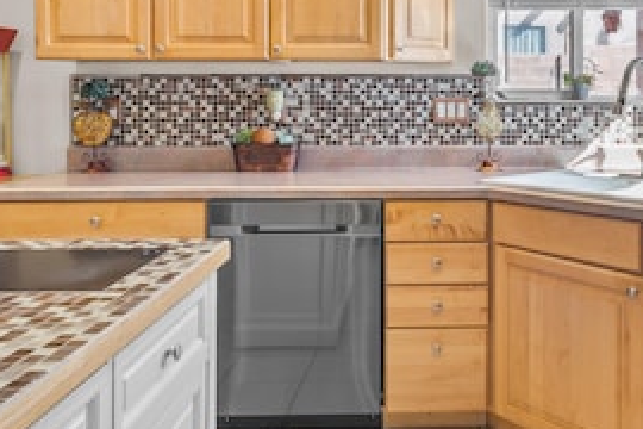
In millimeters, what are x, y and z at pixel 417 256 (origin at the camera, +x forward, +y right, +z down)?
(2784, 348, 143)

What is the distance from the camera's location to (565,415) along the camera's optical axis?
2.50 meters

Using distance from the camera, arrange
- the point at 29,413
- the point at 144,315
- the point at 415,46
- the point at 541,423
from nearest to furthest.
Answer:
the point at 29,413
the point at 144,315
the point at 541,423
the point at 415,46

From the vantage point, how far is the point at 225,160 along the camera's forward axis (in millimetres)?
3433

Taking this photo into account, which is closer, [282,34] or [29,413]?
[29,413]

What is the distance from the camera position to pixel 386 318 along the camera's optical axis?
283 cm

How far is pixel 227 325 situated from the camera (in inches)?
113

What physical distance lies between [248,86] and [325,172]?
0.50m

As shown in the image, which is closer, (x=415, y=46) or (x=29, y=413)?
(x=29, y=413)

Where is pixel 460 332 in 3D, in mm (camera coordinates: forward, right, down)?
(2798, 501, 411)

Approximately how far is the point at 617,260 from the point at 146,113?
6.89ft

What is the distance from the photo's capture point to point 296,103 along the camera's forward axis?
11.1 feet

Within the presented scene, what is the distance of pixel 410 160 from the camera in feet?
11.0

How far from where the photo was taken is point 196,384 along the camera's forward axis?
1638 millimetres

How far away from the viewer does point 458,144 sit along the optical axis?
11.0 feet

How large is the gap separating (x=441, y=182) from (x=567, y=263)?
61cm

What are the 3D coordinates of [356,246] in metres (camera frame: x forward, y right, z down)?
(2.80, 0.13, 0.11)

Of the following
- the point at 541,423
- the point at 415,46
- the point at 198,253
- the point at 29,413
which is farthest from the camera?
the point at 415,46

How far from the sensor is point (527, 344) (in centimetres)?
262

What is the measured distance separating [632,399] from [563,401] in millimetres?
279

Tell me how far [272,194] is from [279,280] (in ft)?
0.98

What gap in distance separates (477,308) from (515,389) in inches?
11.7

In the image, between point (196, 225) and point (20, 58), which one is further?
point (20, 58)
